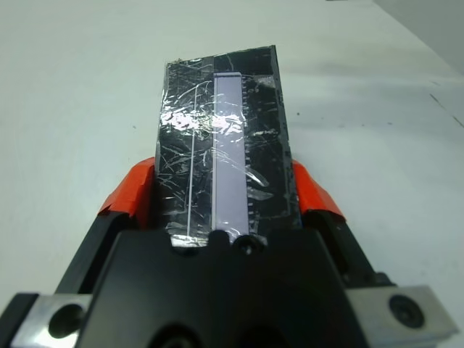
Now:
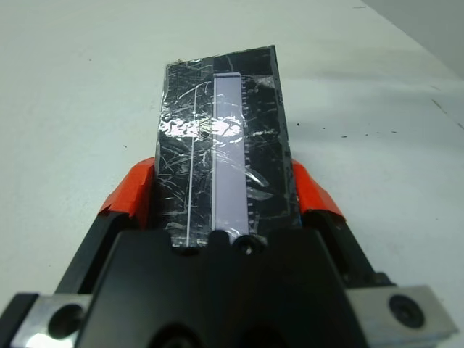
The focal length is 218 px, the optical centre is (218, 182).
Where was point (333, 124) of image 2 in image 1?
[329, 114]
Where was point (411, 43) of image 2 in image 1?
[413, 40]
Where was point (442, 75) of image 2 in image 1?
[441, 70]
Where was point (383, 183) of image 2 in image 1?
[373, 168]
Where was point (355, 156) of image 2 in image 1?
[348, 143]
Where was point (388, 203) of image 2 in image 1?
[376, 185]
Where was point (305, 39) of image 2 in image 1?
[309, 36]
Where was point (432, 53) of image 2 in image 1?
[433, 50]
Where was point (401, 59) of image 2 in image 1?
[401, 55]
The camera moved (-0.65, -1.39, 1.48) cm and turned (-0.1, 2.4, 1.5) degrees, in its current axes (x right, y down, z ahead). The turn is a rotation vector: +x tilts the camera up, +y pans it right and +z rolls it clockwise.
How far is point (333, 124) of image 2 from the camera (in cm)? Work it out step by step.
Same point in image 1: (329, 114)
Lens distortion: small
Without the rotation = (329, 114) rotated by (0.1, -2.4, -1.5) degrees = (316, 112)
Shift in x = 316 − 333 = -17 px
Pixels from centre = 316 − 218 = 98 px
Depth = (focal length × move right − pixels from centre × move ahead) / shift = (218 × (-0.65) − 98 × 1.48) / (-17) = (-141.7 − 145.04) / (-17) = -286.74 / (-17) = 16.9 cm
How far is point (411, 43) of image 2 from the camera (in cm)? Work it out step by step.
Same point in image 1: (413, 40)
Lens distortion: too large to triangulate
Depth ≈ 24.4 cm
